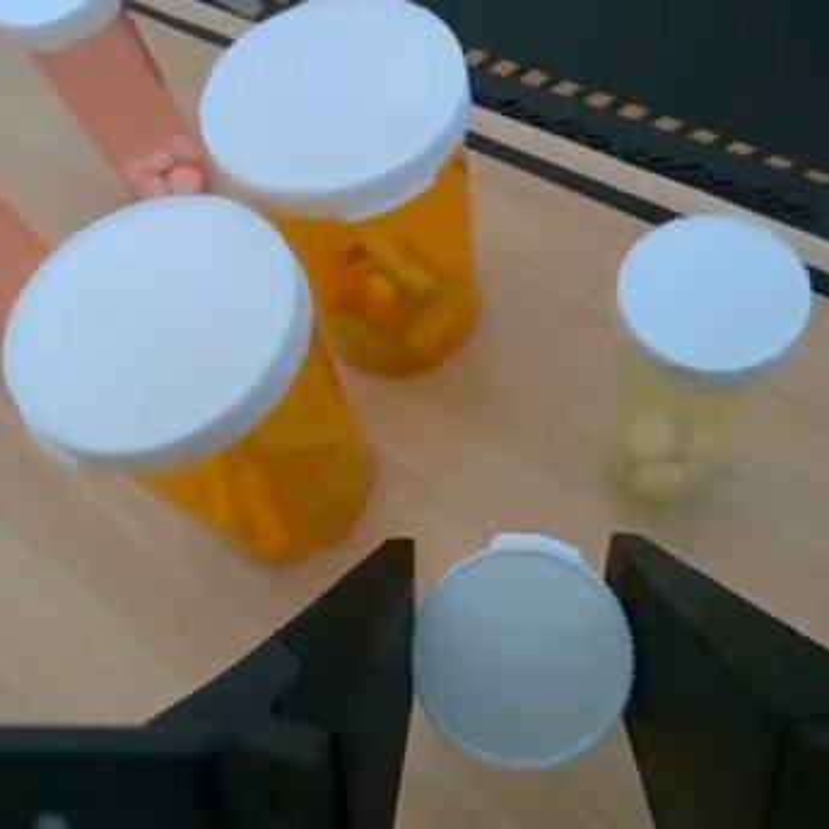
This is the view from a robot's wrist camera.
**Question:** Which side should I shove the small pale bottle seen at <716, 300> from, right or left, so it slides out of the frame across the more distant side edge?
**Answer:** Right.

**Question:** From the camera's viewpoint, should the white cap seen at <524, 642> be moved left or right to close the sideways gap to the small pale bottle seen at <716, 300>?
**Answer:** Right.

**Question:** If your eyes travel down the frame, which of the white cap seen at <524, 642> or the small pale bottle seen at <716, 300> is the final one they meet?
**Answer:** The white cap.

